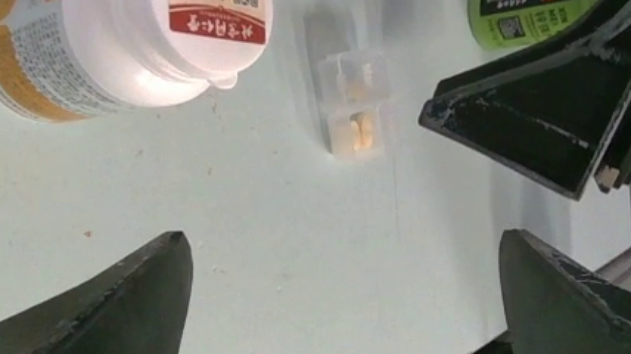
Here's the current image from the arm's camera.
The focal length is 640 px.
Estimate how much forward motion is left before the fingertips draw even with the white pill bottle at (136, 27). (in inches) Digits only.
1.7
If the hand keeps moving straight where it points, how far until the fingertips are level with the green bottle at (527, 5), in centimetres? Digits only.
27.6
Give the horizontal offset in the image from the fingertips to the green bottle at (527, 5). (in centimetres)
12.1 right
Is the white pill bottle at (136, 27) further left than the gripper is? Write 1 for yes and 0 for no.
1
